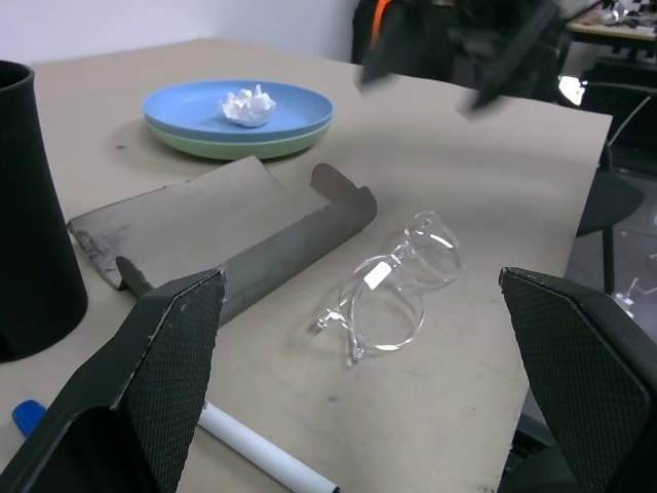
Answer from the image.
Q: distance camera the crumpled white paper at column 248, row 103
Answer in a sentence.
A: The depth of the crumpled white paper at column 248, row 103 is 43.3 centimetres.
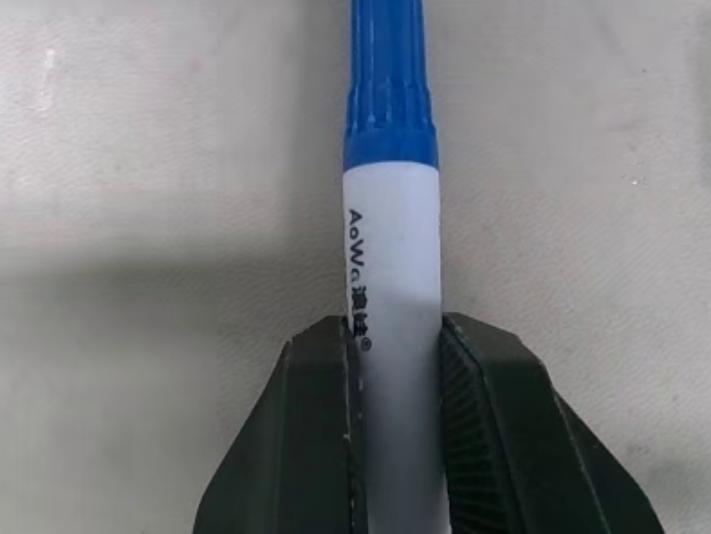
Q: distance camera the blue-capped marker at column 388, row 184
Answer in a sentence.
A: The depth of the blue-capped marker at column 388, row 184 is 9.5 centimetres.
